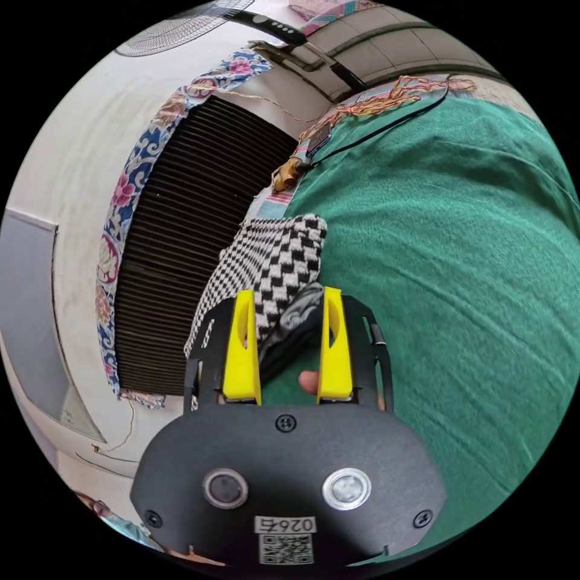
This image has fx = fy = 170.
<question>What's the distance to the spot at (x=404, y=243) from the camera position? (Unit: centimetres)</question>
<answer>20.1</answer>
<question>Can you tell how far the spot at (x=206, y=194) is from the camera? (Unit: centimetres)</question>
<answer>55.9</answer>
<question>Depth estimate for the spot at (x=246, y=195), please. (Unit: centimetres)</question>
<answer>63.3</answer>
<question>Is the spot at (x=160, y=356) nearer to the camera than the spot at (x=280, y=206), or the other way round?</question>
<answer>spot at (x=280, y=206)</answer>
